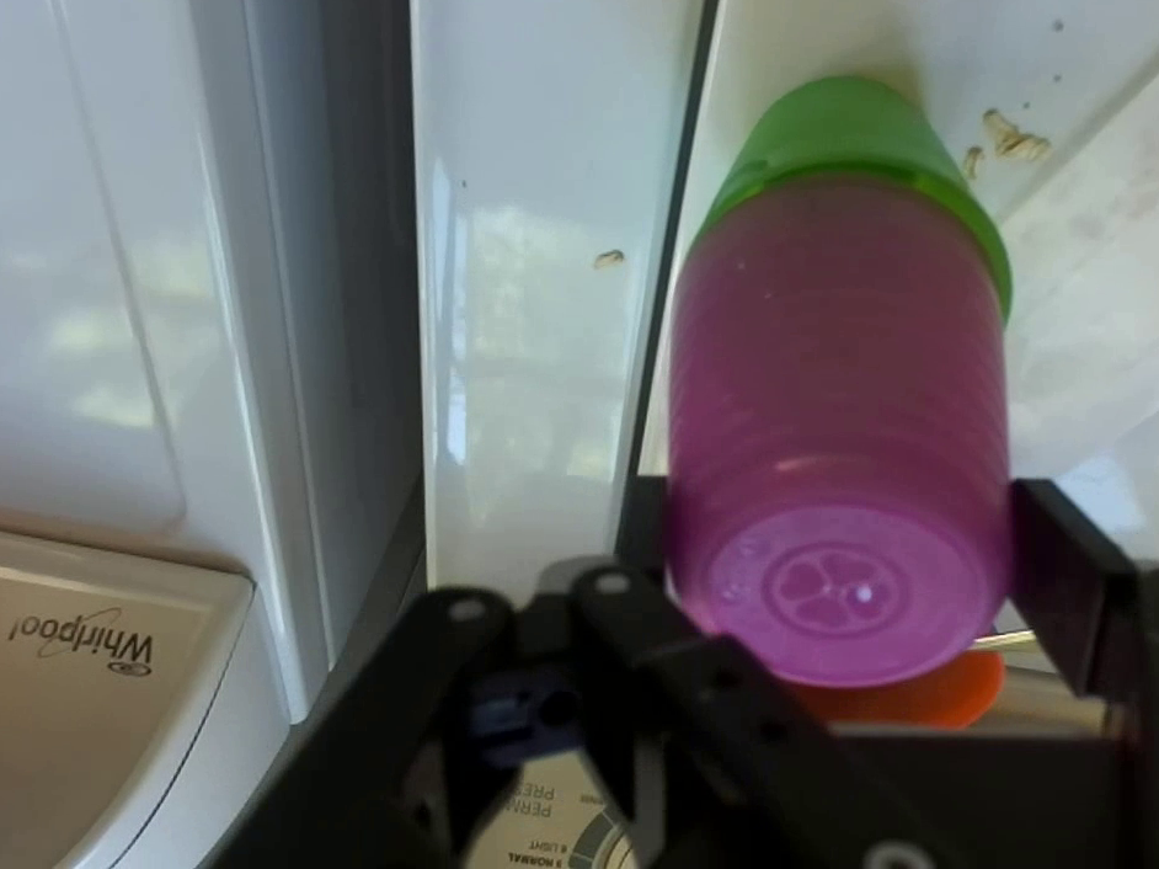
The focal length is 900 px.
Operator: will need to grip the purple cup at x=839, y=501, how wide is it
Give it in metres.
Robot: Edge to edge, the purple cup at x=839, y=501 spans 0.059 m.
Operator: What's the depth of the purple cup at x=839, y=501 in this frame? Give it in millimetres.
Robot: The purple cup at x=839, y=501 has a depth from the camera of 138 mm.
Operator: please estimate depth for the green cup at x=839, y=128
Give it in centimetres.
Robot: The estimated depth of the green cup at x=839, y=128 from the camera is 20.7 cm.
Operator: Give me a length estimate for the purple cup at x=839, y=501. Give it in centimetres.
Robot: The object referred to as the purple cup at x=839, y=501 is roughly 10.1 cm long.
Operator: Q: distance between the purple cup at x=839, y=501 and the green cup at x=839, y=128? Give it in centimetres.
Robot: The distance from the purple cup at x=839, y=501 to the green cup at x=839, y=128 is 10.6 cm.
